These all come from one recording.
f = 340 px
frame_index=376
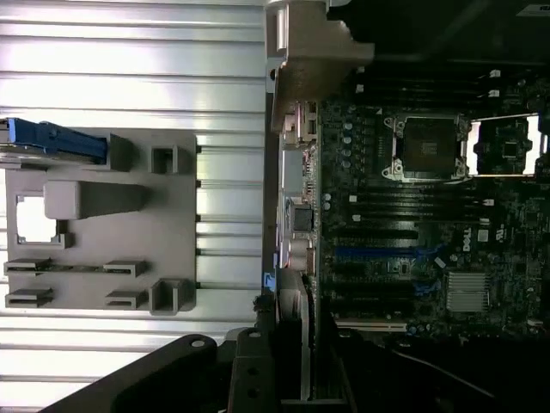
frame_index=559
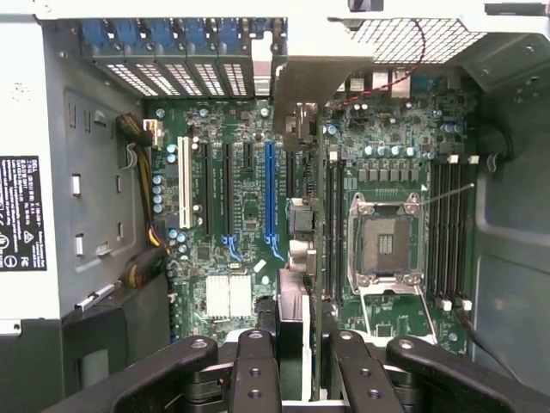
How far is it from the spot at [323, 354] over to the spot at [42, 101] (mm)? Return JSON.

{"value_mm": 193}

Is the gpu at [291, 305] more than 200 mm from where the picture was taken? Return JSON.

{"value": false}

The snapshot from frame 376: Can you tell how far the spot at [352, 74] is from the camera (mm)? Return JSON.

{"value_mm": 362}

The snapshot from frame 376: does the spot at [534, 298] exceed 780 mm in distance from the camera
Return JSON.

{"value": false}

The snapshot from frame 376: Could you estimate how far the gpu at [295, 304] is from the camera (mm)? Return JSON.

{"value_mm": 127}

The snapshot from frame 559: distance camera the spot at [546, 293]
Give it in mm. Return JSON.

{"value_mm": 257}

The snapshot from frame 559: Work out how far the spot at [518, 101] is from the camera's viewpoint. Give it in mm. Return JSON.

{"value_mm": 281}

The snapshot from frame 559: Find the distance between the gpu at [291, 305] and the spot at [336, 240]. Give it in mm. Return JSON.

{"value_mm": 221}

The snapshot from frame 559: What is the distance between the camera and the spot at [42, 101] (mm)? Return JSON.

{"value_mm": 183}

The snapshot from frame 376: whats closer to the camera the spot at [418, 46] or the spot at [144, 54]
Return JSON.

{"value": "spot at [418, 46]"}

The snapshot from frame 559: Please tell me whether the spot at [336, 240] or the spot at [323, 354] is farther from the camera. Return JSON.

{"value": "spot at [336, 240]"}

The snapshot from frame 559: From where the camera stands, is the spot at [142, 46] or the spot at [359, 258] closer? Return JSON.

{"value": "spot at [142, 46]"}

